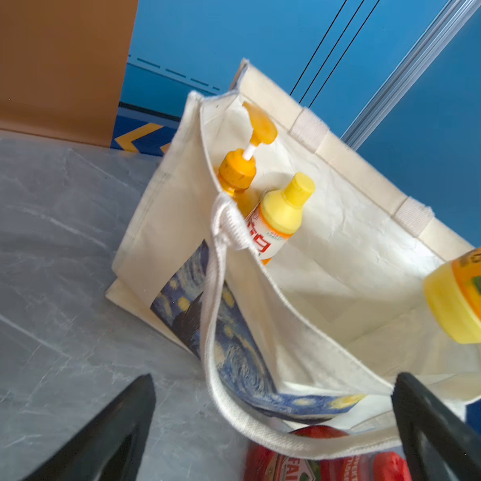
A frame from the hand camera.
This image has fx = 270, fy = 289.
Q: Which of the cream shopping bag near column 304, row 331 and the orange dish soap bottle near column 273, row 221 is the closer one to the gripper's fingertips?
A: cream shopping bag
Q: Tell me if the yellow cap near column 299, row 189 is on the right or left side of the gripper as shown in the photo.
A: right
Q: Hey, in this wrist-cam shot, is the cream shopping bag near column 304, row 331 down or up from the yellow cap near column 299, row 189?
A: down
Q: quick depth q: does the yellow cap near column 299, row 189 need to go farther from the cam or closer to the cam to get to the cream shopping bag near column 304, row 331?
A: closer
